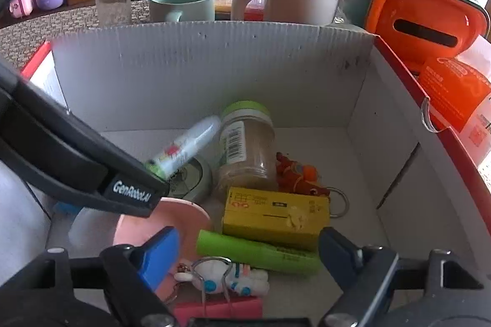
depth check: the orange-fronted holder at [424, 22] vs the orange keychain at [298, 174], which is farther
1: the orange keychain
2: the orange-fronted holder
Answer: 2
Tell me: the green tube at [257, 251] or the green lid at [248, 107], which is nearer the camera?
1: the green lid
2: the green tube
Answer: 2
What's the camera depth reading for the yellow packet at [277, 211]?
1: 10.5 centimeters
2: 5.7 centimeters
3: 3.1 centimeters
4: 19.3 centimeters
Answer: 4
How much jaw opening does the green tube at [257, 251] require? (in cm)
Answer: 1.6 centimeters.
